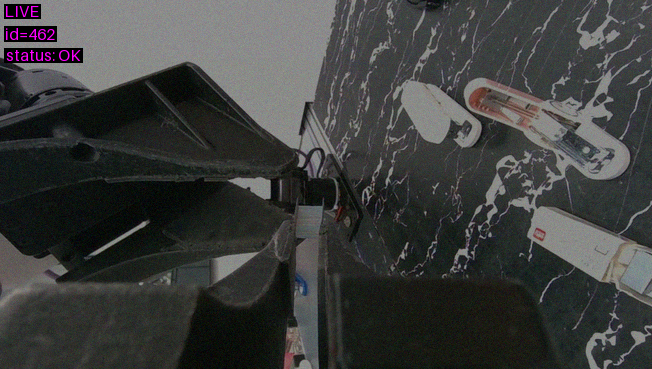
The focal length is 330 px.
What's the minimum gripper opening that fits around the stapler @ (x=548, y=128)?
3.4 cm
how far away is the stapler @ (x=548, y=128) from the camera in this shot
Looks like 23.9 cm.
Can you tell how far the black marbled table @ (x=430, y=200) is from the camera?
That's 39.2 cm.
